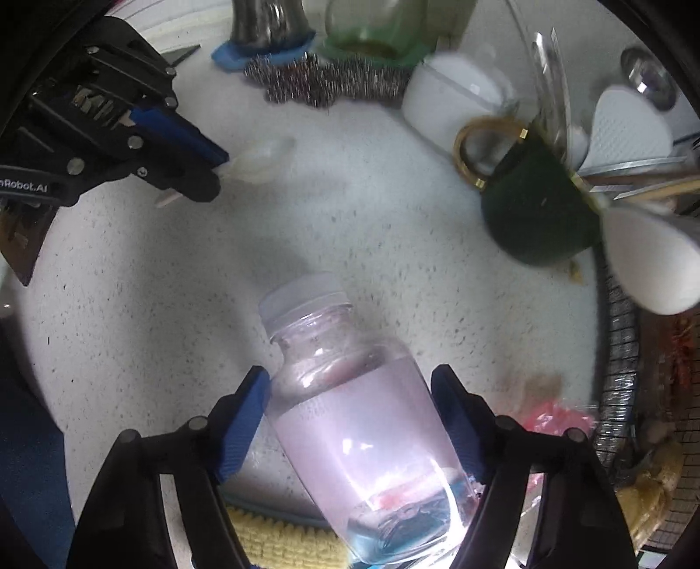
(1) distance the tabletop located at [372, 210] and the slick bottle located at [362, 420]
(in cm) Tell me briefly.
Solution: That's roughly 10.7 cm.
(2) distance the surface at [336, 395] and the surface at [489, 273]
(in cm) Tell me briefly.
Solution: That's roughly 11.1 cm.
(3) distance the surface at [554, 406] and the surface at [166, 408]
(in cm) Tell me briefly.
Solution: That's roughly 22.6 cm.
